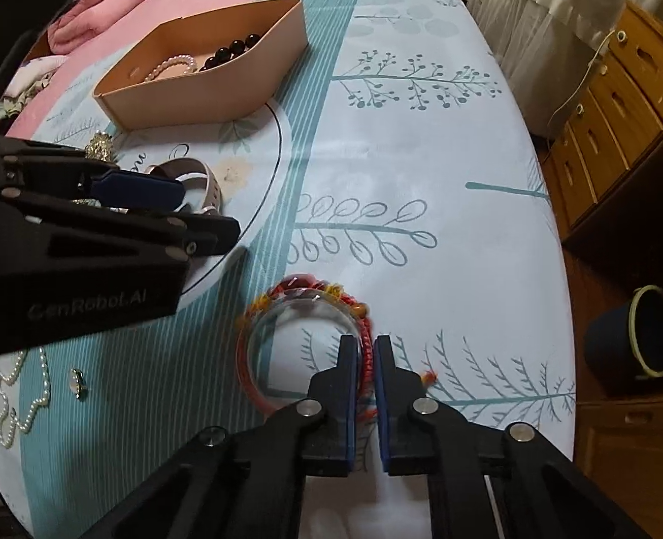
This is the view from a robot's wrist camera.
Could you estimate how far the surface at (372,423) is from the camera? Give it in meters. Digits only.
0.118
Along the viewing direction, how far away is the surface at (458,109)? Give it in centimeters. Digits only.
17.7
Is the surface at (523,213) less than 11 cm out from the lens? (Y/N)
N
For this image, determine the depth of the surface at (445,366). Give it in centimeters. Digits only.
12.3
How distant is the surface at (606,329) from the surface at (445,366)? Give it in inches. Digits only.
31.7
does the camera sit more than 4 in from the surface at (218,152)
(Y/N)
Y
